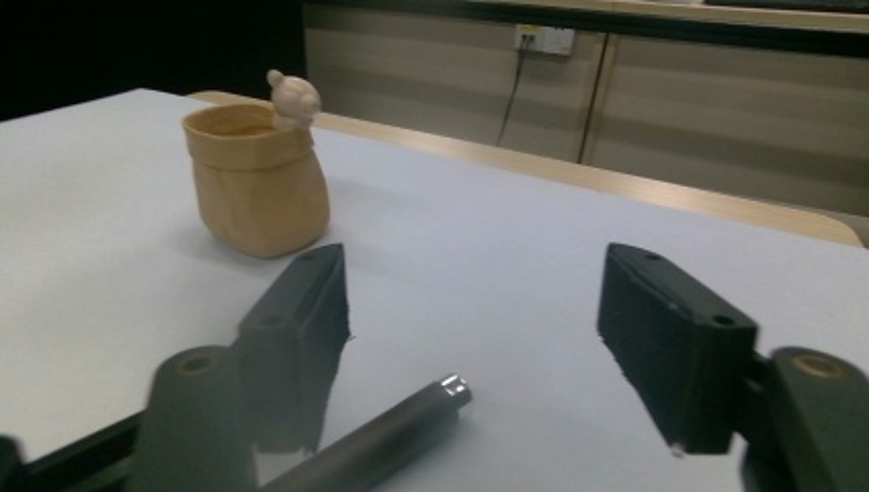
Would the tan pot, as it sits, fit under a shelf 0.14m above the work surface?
yes
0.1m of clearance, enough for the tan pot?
yes
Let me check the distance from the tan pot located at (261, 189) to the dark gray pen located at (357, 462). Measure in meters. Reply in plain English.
The real-world distance between the tan pot located at (261, 189) and the dark gray pen located at (357, 462) is approximately 0.164m.
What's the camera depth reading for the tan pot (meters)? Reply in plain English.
Measured from the camera, the tan pot is 0.256m away.
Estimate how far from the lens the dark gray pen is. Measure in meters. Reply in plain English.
The camera sees the dark gray pen at a depth of 0.158m.
